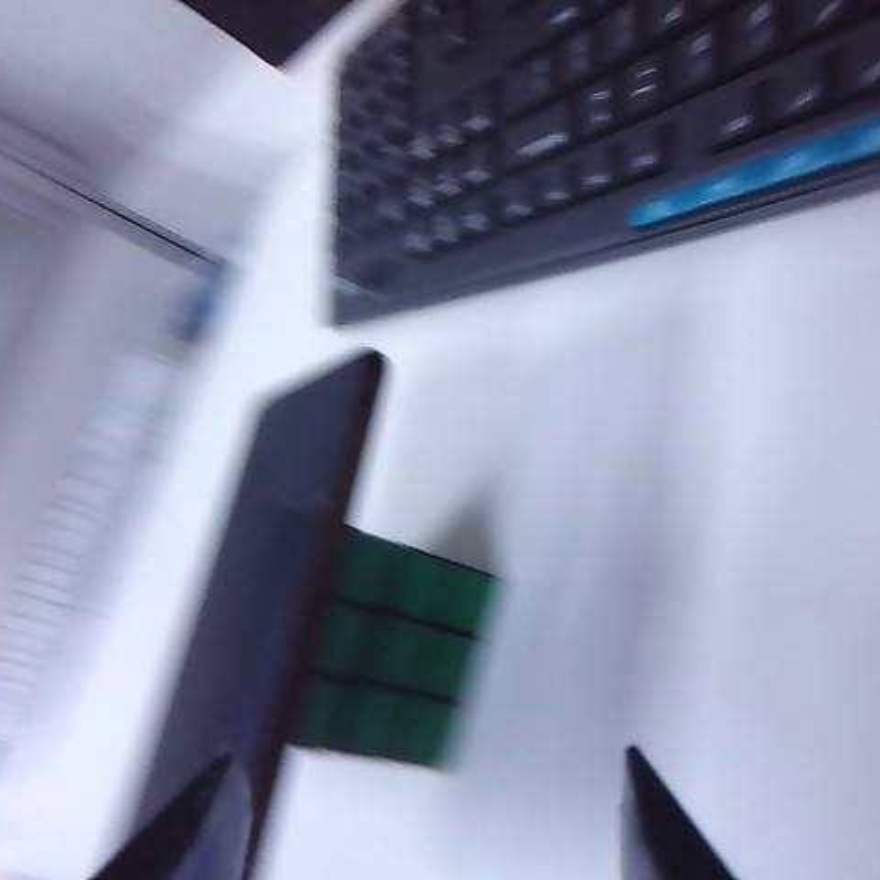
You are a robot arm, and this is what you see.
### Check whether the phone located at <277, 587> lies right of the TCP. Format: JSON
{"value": false}

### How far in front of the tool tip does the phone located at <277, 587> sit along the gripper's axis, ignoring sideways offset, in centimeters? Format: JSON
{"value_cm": 10.0}

